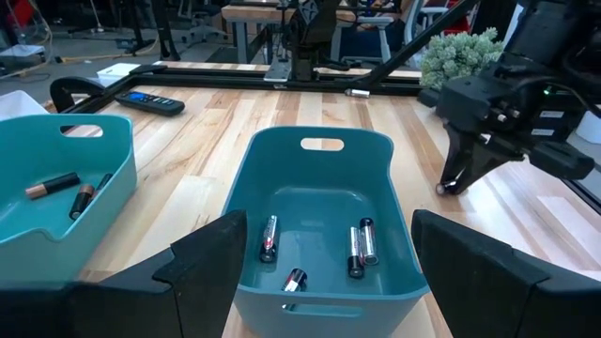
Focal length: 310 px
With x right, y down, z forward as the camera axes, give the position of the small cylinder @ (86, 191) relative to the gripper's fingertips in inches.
(-9.7, 0.1, 8.7)
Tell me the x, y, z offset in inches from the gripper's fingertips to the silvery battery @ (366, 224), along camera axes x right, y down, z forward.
(2.1, 1.3, 7.6)
